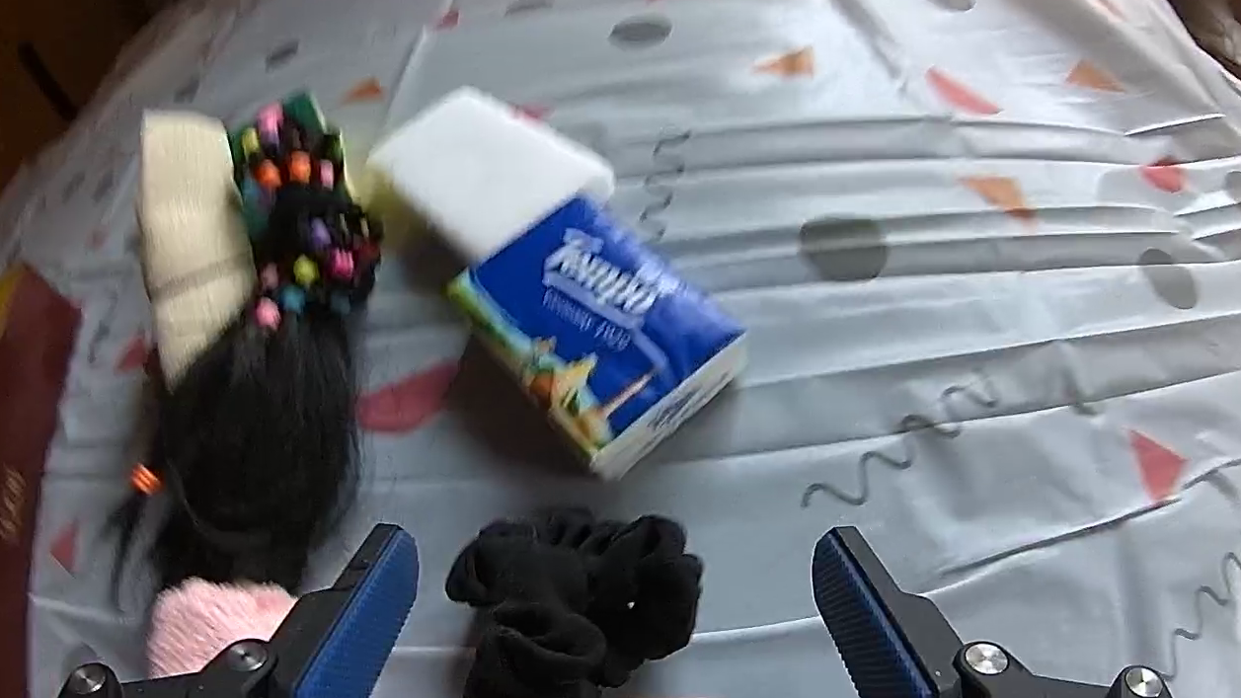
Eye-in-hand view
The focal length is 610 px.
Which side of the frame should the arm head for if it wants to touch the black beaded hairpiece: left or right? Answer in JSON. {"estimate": "left"}
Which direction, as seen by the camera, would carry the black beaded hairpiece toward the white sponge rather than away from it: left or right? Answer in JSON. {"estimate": "right"}
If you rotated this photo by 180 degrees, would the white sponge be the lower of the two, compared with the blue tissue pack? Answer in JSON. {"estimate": "yes"}
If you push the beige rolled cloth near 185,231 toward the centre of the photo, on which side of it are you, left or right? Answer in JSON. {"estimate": "left"}
